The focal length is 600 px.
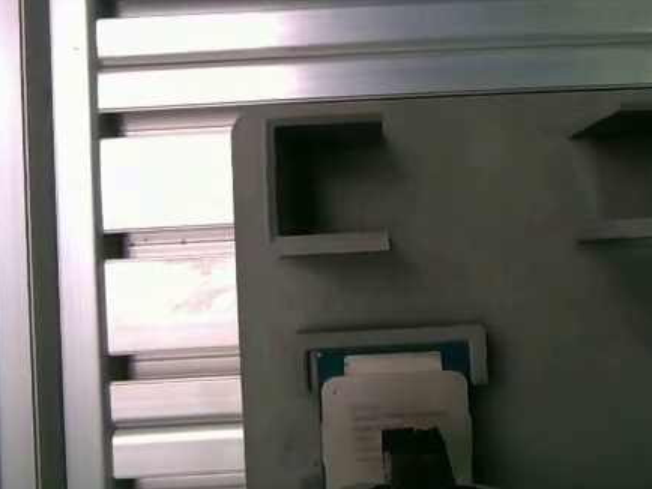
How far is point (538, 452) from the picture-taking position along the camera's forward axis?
0.609 feet

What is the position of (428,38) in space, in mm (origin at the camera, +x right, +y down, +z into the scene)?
(34, -69, 194)

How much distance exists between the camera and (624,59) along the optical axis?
0.620 ft

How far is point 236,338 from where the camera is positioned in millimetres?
199

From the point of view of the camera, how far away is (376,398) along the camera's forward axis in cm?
17.3

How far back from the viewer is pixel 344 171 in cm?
19.0

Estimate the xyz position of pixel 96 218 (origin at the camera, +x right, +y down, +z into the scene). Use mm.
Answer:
(-75, -9, 202)

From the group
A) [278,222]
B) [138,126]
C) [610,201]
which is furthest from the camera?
[138,126]

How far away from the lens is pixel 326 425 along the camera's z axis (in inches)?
6.83

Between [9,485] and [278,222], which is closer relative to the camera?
[278,222]

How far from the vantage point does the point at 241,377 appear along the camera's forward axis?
19.2 cm

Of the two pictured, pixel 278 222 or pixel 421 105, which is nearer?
pixel 278 222

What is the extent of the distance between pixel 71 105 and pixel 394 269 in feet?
0.391

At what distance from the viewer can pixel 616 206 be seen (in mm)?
183

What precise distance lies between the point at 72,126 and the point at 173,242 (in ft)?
0.166

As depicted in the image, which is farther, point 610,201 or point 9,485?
point 9,485

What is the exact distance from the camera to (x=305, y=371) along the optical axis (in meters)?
0.177

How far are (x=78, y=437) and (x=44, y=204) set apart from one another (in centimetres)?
7.7

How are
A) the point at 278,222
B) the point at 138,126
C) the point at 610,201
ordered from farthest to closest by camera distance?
the point at 138,126 → the point at 610,201 → the point at 278,222

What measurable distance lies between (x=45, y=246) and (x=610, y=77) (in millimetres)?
195

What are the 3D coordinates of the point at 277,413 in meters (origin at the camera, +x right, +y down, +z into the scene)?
(-0.015, 0.053, 0.191)

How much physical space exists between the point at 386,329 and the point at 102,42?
5.23 inches

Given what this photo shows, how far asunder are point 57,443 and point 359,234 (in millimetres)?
129
